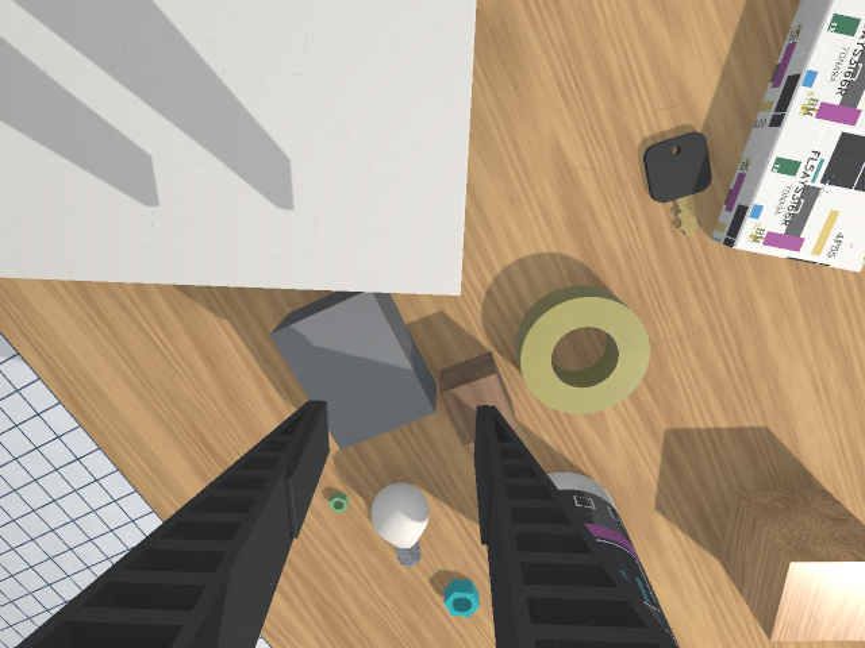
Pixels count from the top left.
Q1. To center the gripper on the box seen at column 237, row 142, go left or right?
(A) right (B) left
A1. B

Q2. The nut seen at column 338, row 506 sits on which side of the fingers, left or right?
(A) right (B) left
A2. B

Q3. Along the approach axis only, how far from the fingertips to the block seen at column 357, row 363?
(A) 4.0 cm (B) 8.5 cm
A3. B

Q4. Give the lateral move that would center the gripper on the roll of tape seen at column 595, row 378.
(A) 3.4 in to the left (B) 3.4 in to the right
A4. B

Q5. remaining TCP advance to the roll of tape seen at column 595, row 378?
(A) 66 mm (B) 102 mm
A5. B

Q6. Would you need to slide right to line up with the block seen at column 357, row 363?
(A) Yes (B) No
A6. B

